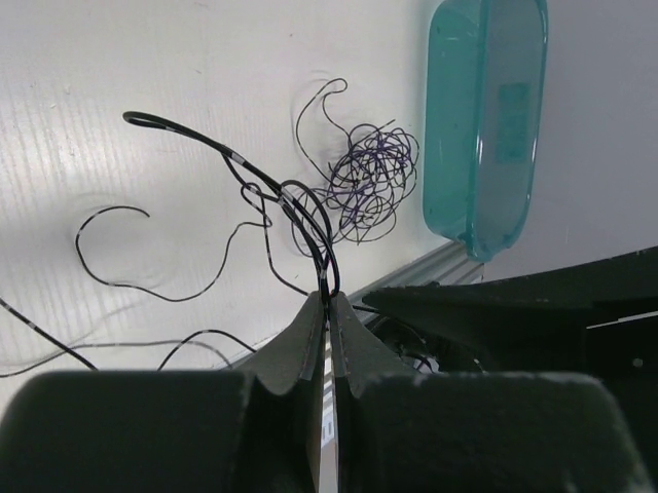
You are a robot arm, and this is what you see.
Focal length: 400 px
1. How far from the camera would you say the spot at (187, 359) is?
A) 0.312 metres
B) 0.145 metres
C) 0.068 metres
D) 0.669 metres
A)
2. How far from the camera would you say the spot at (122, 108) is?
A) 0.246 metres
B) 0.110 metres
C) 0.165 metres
A)
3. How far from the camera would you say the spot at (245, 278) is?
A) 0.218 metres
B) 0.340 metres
B)
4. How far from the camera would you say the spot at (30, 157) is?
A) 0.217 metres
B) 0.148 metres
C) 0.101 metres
A)
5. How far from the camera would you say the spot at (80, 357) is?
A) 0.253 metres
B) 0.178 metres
A)
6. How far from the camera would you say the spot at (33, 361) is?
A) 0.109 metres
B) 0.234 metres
B)
